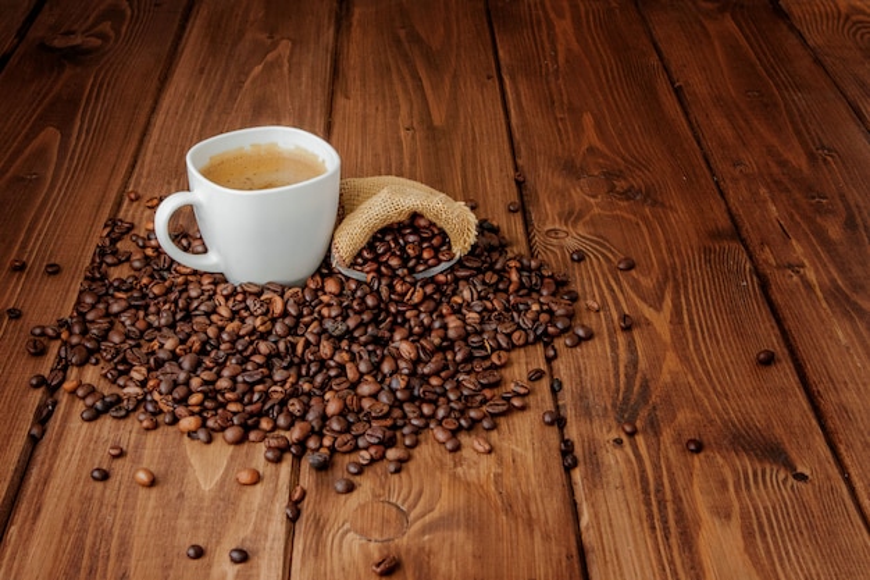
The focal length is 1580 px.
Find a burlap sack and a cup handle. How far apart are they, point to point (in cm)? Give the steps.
Burlap sack: at (392, 209), depth ≈ 100.5 cm
Cup handle: at (167, 239), depth ≈ 98.1 cm
Offset across the image ≈ 14.1 cm
Depth offset = 100.5 − 98.1 = 2.4 cm
Total distance = √(offset across the image² + depth offset²) = √(14.1² + 2.4²) = 14.3 cm
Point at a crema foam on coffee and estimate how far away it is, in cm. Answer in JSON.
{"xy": [263, 167], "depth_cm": 101.7}
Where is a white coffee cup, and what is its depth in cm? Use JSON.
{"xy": [257, 213], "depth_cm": 95.6}
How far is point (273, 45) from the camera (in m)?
1.32
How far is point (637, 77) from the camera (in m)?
1.30
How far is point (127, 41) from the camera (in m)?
1.32
